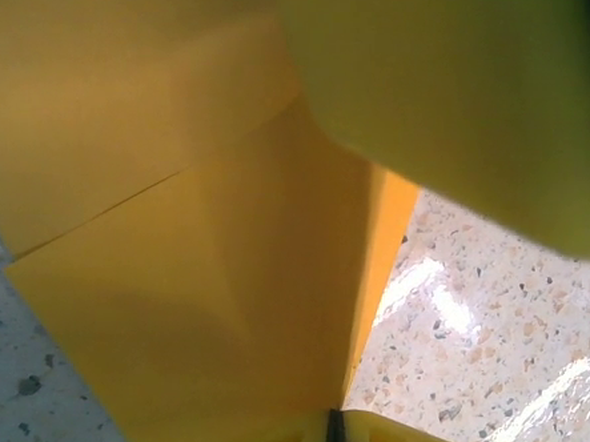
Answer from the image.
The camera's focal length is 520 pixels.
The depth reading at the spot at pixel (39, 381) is 93 mm.
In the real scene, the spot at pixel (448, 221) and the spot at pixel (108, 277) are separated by 72 mm, point to point.
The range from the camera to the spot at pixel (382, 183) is 109 mm.
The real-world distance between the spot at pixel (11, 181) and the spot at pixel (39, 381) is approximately 35 mm.
